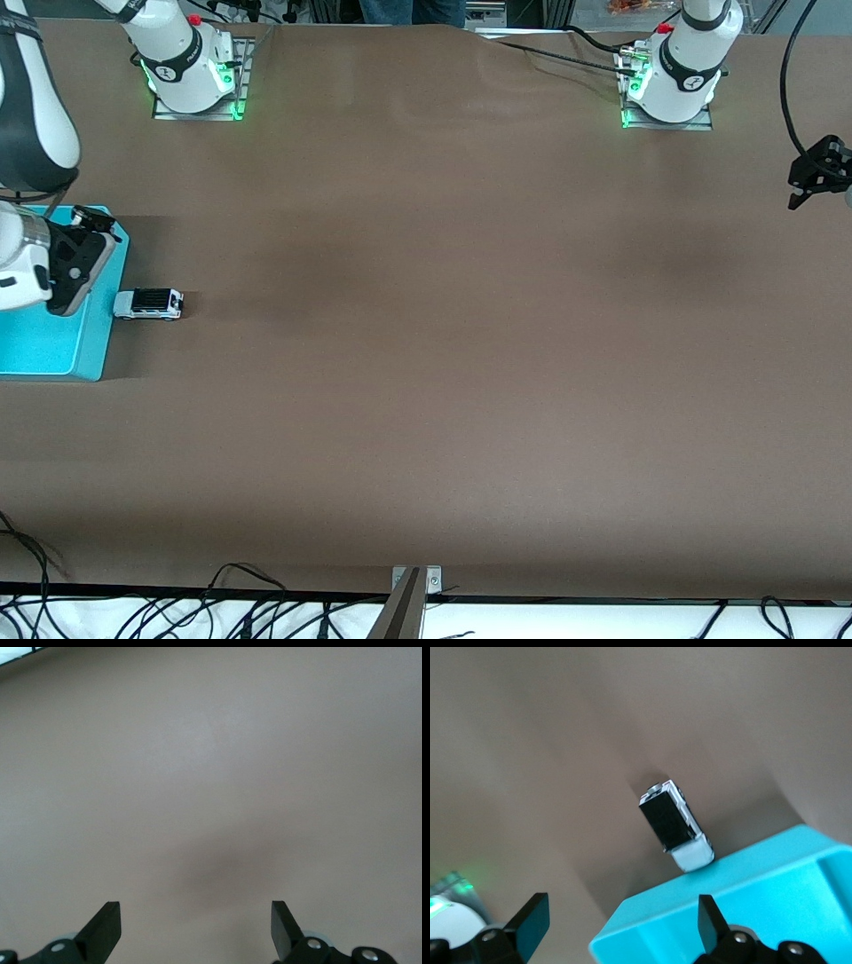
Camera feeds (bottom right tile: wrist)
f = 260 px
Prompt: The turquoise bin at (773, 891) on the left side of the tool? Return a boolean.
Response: False

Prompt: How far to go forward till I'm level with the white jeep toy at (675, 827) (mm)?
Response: Approx. 135 millimetres.

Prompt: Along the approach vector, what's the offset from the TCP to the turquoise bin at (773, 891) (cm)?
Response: Approx. 15.9 centimetres.

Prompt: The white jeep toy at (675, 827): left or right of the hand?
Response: Right.

